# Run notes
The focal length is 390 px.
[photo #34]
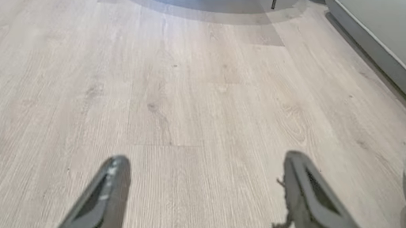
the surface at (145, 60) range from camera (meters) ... 1.24
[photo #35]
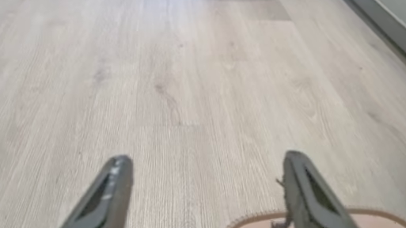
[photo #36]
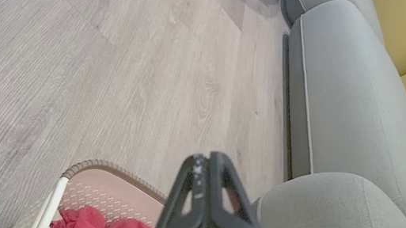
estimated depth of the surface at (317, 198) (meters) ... 0.73
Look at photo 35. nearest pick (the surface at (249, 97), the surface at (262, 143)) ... surface at (262, 143)
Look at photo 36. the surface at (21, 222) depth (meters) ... 0.45
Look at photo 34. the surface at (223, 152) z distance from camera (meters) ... 0.91
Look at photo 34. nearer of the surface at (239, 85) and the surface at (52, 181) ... surface at (52, 181)
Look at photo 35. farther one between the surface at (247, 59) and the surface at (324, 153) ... surface at (247, 59)
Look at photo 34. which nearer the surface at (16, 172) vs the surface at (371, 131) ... surface at (16, 172)
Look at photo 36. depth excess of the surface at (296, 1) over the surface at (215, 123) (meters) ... 0.92
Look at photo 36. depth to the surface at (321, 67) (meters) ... 1.43
